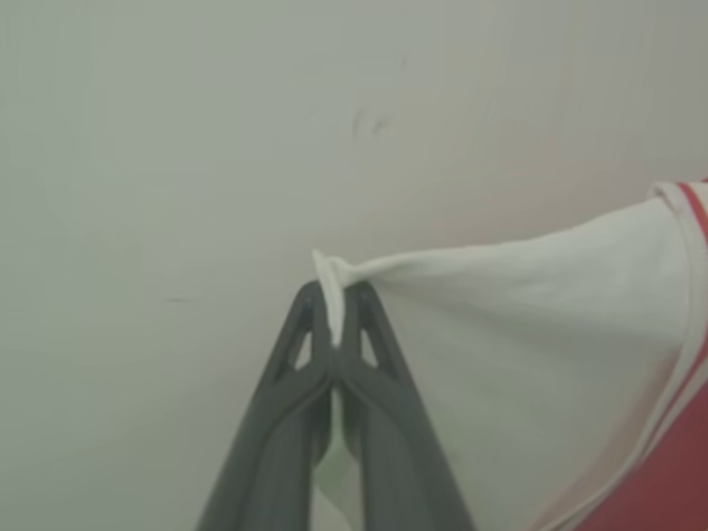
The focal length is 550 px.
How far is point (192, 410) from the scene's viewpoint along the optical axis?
1.060 ft

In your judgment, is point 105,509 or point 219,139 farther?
point 105,509

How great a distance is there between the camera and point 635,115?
288mm

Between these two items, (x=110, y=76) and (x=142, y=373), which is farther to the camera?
(x=142, y=373)

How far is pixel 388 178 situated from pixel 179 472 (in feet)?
0.722

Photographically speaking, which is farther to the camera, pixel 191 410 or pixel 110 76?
pixel 191 410

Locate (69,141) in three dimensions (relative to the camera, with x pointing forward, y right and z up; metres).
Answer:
(0.267, -0.140, 0.061)

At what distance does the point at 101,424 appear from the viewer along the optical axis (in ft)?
1.055

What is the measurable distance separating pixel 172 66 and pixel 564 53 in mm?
195

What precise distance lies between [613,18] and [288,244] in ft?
0.667

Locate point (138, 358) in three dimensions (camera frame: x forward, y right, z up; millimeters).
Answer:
(309, -122, -52)

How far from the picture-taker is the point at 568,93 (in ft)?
0.922

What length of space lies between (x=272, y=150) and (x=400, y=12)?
0.092 meters

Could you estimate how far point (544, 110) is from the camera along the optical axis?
28.3 centimetres

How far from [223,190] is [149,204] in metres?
0.038

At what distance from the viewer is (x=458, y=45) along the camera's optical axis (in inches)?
10.57

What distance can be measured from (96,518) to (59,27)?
0.947 ft

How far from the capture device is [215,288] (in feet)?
0.982

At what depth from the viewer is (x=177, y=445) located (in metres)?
0.331

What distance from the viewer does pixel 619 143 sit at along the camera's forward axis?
0.293 m

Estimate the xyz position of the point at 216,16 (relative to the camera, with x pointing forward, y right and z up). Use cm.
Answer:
(25.4, -6.5, 11.8)
